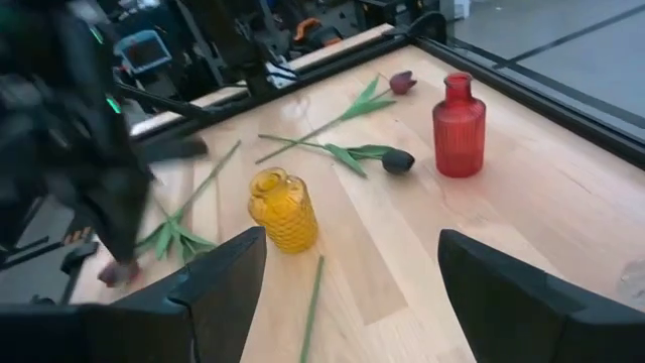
Where along the depth axis is the spot at pixel (590, 32), counting from the camera?
Around 212.8 cm.
Is the spot at pixel (143, 33) more than 100 cm from where the picture was taken? (yes/no)
Yes.
The spot at pixel (334, 246) vs the spot at pixel (406, 325): is the first one farther from the camera? (yes/no)
Yes.
The spot at pixel (139, 210) and the spot at pixel (82, 44): which of them is farther from the lens?
The spot at pixel (139, 210).
Find the depth of the spot at pixel (262, 50).
Around 69.5 cm.
Calculate the distance from the spot at pixel (406, 325) to the spot at pixel (590, 32).
Around 271.3 cm.
